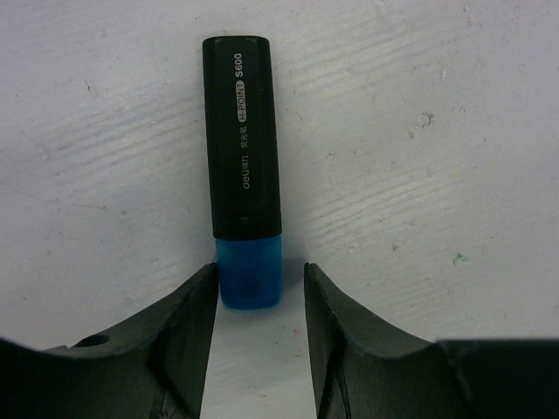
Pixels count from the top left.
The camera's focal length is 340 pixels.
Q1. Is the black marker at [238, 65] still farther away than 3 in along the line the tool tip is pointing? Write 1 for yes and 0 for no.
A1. 0

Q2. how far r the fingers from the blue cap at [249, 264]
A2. 0.5 in

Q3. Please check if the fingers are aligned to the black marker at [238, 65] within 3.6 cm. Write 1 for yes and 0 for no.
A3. 0

